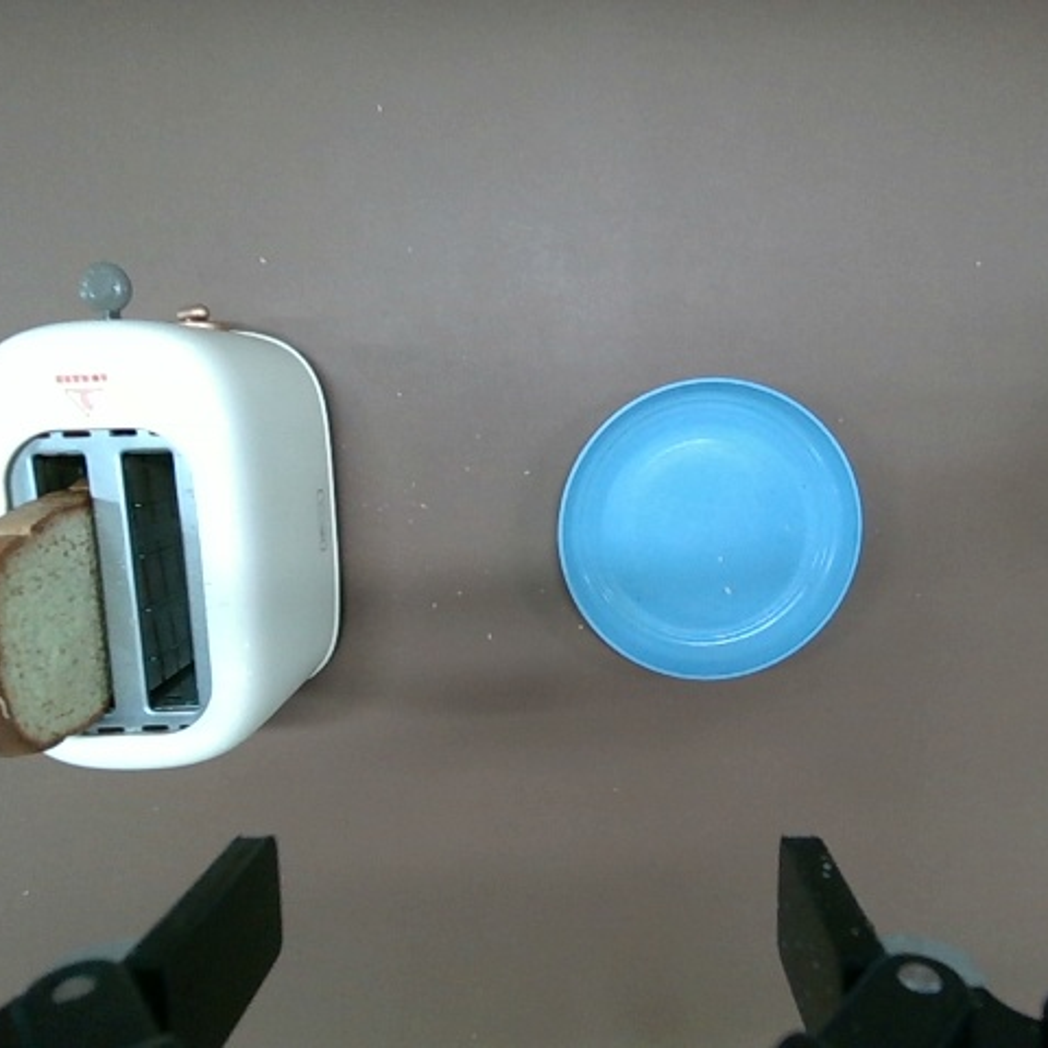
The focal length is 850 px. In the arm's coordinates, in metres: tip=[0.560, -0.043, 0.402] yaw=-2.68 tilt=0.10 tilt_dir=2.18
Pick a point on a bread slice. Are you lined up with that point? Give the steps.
Bread slice: at (22, 590)
Where the gripper would land: (560, 519)
Gap right in the picture ≈ -0.224 m
Gap up in the picture ≈ 0.008 m, ignoring height (the point only appears below the landing spot because of the viewpoint)
Picture right, in the arm's axes = (cos(yaw), sin(yaw)) = (cos(-2.68), sin(-2.68)) = (-0.895, -0.445)
Picture up, in the arm's axes = (-sin(yaw), cos(yaw)) = (0.445, -0.895)
Move = gap right · picture right + gap up · picture up = -0.224 · (-0.895, -0.445) + 0.008 · (0.445, -0.895) = (0.204, 0.093) m
Target = tip + move = (0.560, -0.043) + (0.204, 0.093) = (0.764, 0.050) m
Distance to move = √(0.204² + 0.093²) = 0.224 m
Lined up (within 0.02 m)? 0.224 ≥ 0.02, so no
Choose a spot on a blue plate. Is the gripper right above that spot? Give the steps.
Blue plate: at (712, 501)
Where the gripper would land: (560, 519)
Gap right in the picture ≈ 0.102 m
Gap up in the picture ≈ 0.006 m
Picture right, in the arm's axes = (cos(yaw), sin(yaw)) = (cos(-2.68), sin(-2.68)) = (-0.895, -0.445)
Picture up, in the arm's axes = (-sin(yaw), cos(yaw)) = (0.445, -0.895)
Move = gap right · picture right + gap up · picture up = 0.102 · (-0.895, -0.445) + 0.006 · (0.445, -0.895) = (-0.089, -0.051) m
Target = tip + move = (0.560, -0.043) + (-0.089, -0.051) = (0.471, -0.094) m
Distance to move = √((-0.089)² + (-0.051)²) = 0.103 m
Lined up (within 0.02 m)? 0.103 ≥ 0.02, so no
